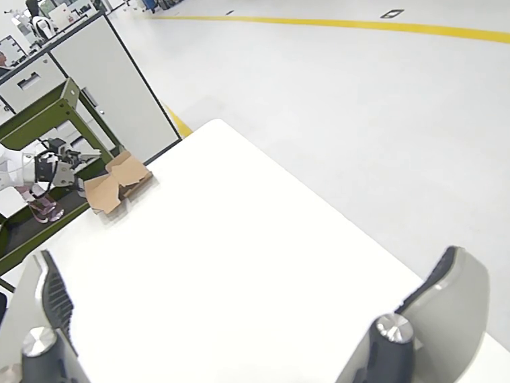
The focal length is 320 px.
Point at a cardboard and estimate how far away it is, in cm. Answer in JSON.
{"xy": [126, 174], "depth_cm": 68.7}
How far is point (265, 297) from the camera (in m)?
0.387
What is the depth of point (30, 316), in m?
0.085
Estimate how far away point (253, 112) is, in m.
2.025
